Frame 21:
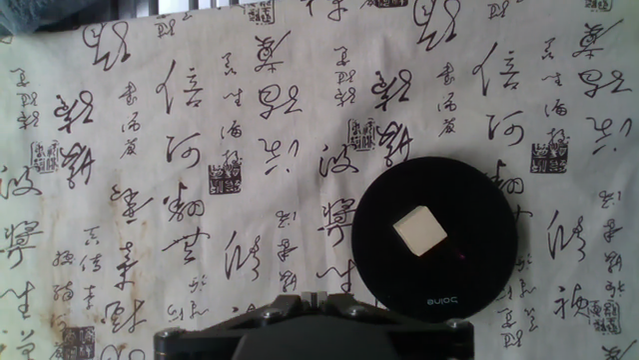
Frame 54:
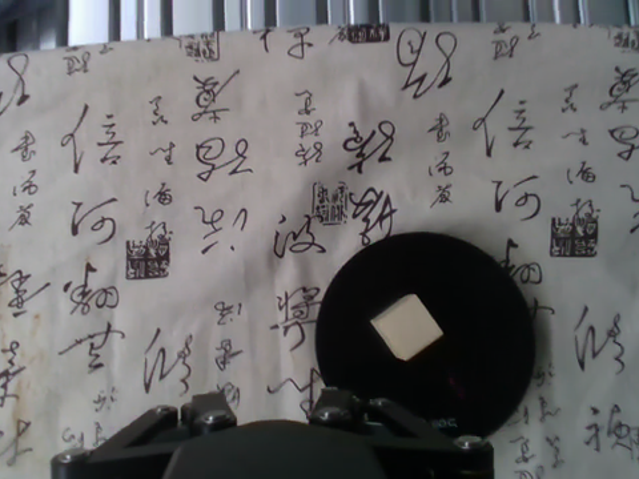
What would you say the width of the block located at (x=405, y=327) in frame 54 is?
0.033 m

